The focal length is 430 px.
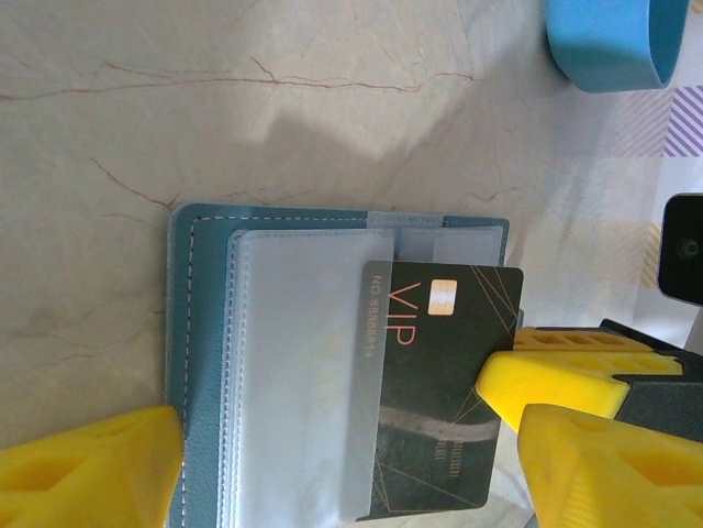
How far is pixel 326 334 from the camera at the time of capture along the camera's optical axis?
113 millimetres

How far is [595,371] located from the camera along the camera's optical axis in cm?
12.9

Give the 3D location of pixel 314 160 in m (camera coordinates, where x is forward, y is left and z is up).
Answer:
(0.115, 0.008, 0.028)

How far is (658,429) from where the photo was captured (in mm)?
124

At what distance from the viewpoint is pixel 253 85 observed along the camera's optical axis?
0.322 feet

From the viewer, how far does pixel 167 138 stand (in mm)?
86

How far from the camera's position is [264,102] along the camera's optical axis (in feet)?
0.332

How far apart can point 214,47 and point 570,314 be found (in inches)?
12.43

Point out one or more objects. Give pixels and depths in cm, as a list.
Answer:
- VIP card [439,418]: 14.0 cm

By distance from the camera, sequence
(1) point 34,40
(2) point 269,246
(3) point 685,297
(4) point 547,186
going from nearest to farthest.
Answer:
(1) point 34,40 → (2) point 269,246 → (3) point 685,297 → (4) point 547,186

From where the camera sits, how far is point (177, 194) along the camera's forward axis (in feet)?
0.293

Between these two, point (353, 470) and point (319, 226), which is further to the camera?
point (353, 470)

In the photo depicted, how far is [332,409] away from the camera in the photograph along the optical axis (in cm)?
11.9

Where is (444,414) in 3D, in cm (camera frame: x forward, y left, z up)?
(14.0, -3.2, -4.8)

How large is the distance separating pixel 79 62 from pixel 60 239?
3.1 centimetres

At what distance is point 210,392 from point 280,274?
0.100 feet

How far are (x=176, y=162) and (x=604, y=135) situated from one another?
33.1 cm

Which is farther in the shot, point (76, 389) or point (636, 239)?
point (636, 239)
